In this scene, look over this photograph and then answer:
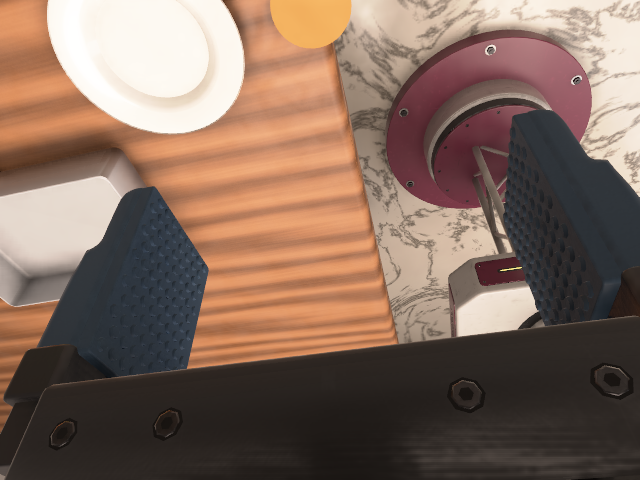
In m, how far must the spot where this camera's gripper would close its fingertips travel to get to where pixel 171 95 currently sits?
0.378

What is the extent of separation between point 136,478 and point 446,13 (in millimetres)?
1219

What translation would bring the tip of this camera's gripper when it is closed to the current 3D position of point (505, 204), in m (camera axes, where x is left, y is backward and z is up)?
(-0.048, 0.004, 0.000)

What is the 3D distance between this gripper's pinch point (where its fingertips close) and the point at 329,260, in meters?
0.512

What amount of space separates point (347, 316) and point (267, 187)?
11.71 inches

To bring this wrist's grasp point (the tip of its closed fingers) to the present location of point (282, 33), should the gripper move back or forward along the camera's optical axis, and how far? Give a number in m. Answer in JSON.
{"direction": "forward", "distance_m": 0.272}

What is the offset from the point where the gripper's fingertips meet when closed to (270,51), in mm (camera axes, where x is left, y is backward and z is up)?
(51, -292, 167)

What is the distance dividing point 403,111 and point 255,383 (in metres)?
1.225

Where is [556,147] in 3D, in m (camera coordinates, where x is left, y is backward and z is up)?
(-0.051, -0.097, 0.020)

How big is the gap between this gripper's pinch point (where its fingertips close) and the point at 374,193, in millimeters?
1383

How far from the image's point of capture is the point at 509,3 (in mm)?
1067

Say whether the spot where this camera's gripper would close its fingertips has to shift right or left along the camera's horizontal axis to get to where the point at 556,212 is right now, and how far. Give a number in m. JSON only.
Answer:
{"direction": "right", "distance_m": 0.043}

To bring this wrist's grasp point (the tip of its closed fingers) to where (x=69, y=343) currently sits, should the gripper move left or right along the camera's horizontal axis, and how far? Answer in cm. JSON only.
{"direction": "left", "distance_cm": 5.5}

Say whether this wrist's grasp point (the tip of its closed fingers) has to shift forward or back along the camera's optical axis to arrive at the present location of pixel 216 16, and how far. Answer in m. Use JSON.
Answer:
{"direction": "forward", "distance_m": 0.254}

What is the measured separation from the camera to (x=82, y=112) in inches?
18.48

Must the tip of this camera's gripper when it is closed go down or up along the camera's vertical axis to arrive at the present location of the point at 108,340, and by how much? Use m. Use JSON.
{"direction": "down", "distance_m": 0.032}

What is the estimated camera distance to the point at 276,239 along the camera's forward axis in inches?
24.01

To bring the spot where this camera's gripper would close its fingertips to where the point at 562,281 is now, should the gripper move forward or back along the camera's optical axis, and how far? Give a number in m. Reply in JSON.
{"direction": "back", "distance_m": 0.040}

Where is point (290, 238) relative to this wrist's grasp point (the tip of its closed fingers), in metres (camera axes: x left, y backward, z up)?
(0.045, -0.478, -0.008)

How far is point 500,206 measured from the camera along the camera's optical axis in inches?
39.64
